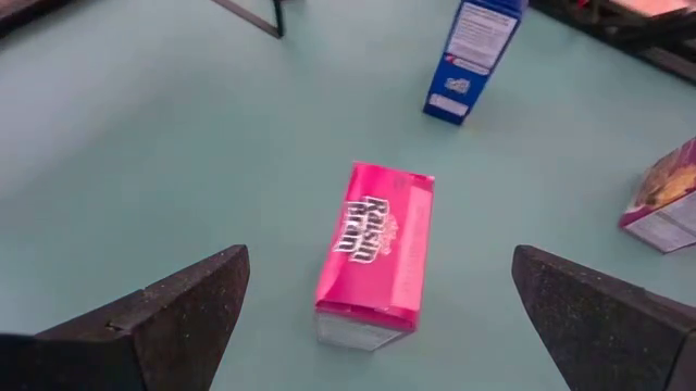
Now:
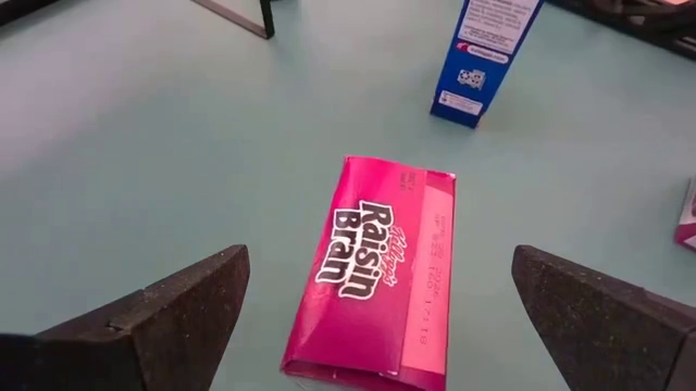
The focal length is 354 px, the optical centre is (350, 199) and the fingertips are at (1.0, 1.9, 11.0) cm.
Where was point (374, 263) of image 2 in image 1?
[375, 239]
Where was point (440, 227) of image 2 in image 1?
[421, 215]
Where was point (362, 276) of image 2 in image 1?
[367, 248]
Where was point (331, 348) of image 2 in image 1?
[346, 293]
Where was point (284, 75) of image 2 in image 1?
[295, 74]
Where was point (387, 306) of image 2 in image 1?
[383, 268]
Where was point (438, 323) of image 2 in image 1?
[416, 279]
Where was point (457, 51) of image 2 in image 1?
[446, 62]
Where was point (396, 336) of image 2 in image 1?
[387, 286]
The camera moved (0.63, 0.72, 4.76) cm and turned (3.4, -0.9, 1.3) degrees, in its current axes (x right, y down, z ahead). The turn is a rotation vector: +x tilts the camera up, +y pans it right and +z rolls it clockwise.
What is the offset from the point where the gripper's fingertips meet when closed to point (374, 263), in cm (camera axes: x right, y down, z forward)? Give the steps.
Match in image 1: (375, 239)
Lens distortion: small
Without the rotation = (375, 239) rotated by (-3.4, 0.9, -1.3) degrees = (382, 260)
Parallax in x = 382 − 374 = 8 px, too small to triangulate
Depth by eye ≈ 10.6 cm
Right of the camera = (x − centre x) × depth / focal length = (374 − 350) × 10.6 / 354 = 0.7 cm
Down from the camera = (y − centre y) × depth / focal length = (263 − 199) × 10.6 / 354 = 1.9 cm
Offset = (right, down, depth) − fingertips = (0.7, 1.9, 10.6) − (1.0, 1.9, 11.0) = (-0.3, 0.0, -0.4) cm
Between the fingers? yes
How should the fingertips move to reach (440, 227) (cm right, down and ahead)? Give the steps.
Match in image 1: (421, 215)
Lens distortion: small
Without the rotation = (421, 215) rotated by (-3.4, 0.9, -1.3) degrees = (428, 235)
Parallax in x = 428 − 440 = -12 px
Pixels from centre = 428 − 350 = 78 px
Depth = (focal length × move right − pixels from centre × move ahead) / parallax = (354 × 0.63 − 78 × 4.76) / (-12) = (223.02 − 371.28) / (-12) = -148.26 / (-12) = 12.4 cm
Right of the camera = (x − centre x) × depth / focal length = (440 − 350) × 12.4 / 354 = 3.2 cm
Down from the camera = (y − centre y) × depth / focal length = (227 − 199) × 12.4 / 354 = 1.0 cm
Offset = (right, down, depth) − fingertips = (3.2, 1.0, 12.4) − (1.0, 1.9, 11.0) = (2.2, -0.9, 1.4) cm
Between the fingers? no
